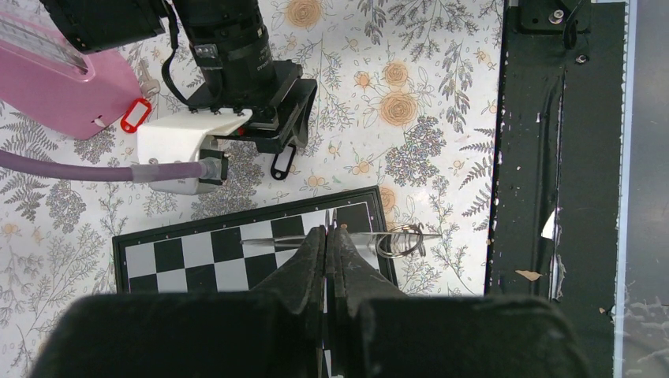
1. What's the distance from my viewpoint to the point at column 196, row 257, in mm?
About 379 millimetres.
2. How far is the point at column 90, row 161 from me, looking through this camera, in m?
About 0.435 metres.
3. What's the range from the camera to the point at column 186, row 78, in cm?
About 42.9 centimetres.
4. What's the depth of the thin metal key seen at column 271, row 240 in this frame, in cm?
About 37.0 centimetres.
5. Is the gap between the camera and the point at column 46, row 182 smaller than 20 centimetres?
No.
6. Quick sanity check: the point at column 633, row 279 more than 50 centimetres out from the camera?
No.
